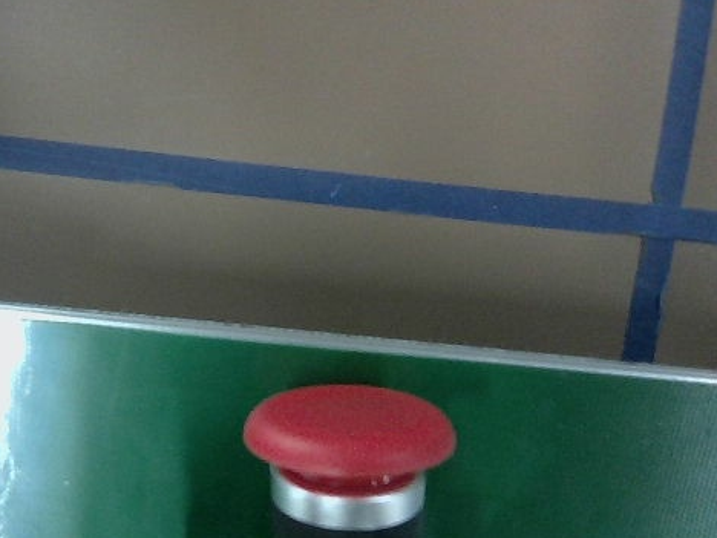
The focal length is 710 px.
How long is the red button from one end to the other? Report lengths in centimeters. No need to be exact. Answer in JSON.
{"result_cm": 4}
